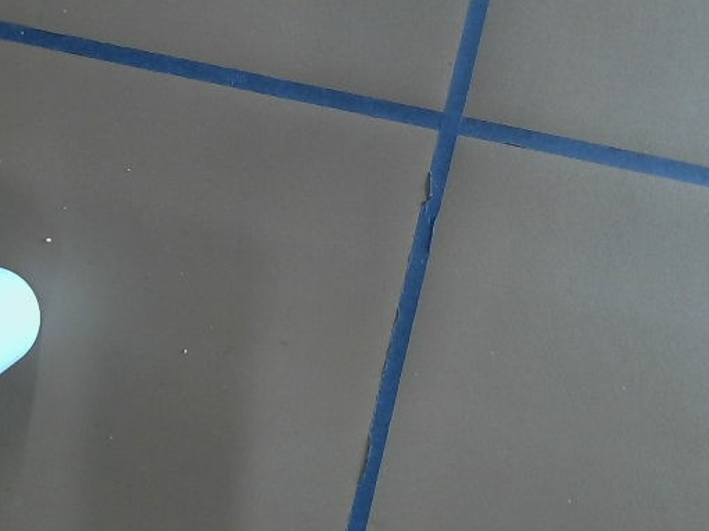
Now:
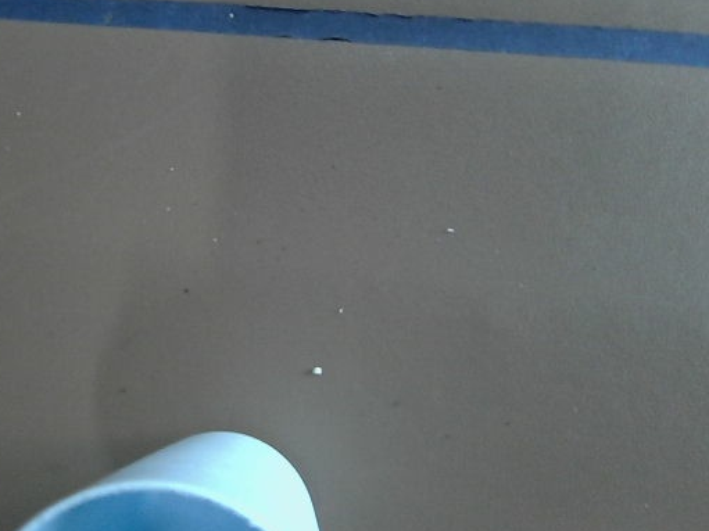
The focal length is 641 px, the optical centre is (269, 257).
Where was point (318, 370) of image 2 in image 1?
[50, 240]
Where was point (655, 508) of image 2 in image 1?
[217, 330]
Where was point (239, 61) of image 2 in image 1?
[24, 59]
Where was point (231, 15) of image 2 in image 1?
[22, 32]
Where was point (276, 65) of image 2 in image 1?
[45, 65]
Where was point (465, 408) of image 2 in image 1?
[126, 268]
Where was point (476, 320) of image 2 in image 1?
[137, 221]
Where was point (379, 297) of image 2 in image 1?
[87, 203]
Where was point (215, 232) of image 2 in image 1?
[1, 156]
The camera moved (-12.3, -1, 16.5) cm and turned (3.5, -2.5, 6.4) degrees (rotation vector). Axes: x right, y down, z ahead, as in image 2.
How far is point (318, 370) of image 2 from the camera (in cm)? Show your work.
In image 1: (50, 240)
Lens distortion: small
With the camera's turn undone = (50, 240) rotated by (-3.5, 2.5, -6.4) degrees = (82, 302)
Shift in x = 82 - 318 = -236 px
Pixels from centre = 82 - 269 = -187 px
Depth = (focal length · move right - pixels from centre · move ahead) / shift = (641 · (-12.3) - (-187) · 16.5) / (-236) = (-7884.3 - (-3085.5)) / (-236) = -4798.8 / (-236) = 20.3 cm
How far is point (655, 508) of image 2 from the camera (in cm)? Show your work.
In image 1: (217, 330)
Lens distortion: small
With the camera's turn undone = (217, 330) rotated by (-3.5, 2.5, -6.4) degrees = (255, 374)
Shift in x = 255 - 655 = -400 px
Pixels from centre = 255 - 269 = -14 px
Depth = (focal length · move right - pixels from centre · move ahead) / shift = (641 · (-12.3) - (-14) · 16.5) / (-400) = (-7884.3 - (-231)) / (-400) = -7653.3 / (-400) = 19.1 cm
